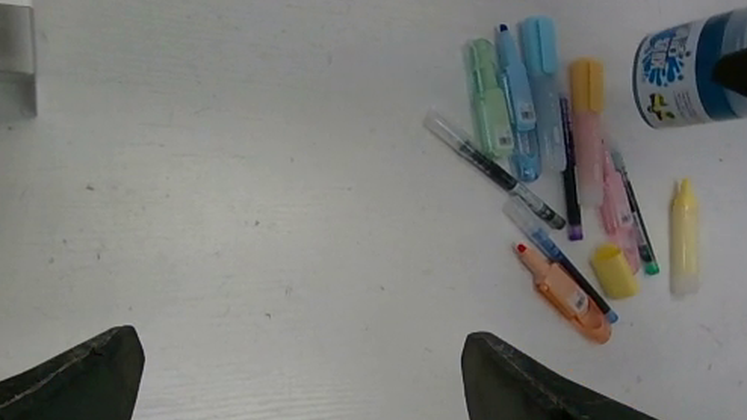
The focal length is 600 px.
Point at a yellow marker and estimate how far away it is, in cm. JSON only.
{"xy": [685, 236], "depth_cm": 51.7}
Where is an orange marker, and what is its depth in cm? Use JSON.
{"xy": [567, 295], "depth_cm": 44.8}
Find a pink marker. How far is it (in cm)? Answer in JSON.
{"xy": [592, 179], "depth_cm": 46.4}
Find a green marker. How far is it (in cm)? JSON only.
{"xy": [489, 100], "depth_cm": 42.0}
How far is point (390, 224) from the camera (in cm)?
39.6
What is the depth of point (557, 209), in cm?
46.3
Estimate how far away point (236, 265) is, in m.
0.349
